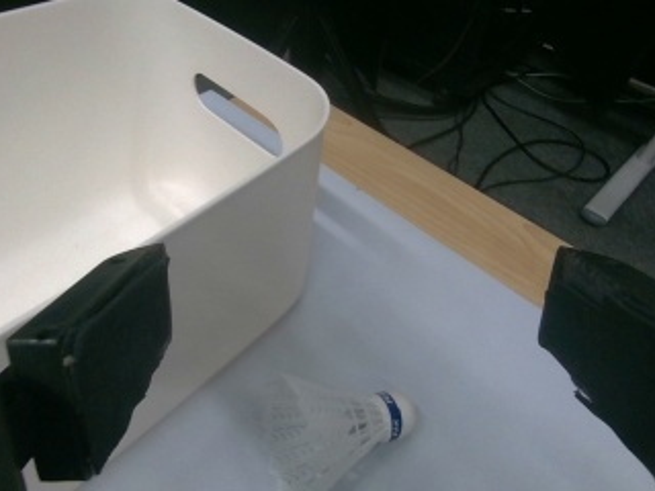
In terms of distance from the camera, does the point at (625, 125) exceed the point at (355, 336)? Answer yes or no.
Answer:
yes
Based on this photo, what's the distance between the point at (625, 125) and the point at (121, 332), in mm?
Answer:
1852 millimetres
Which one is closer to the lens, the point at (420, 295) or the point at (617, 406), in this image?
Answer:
the point at (617, 406)
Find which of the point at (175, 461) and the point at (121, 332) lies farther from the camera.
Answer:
the point at (175, 461)
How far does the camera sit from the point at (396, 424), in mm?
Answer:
233 millimetres
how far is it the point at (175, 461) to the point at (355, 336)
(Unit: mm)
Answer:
127 millimetres
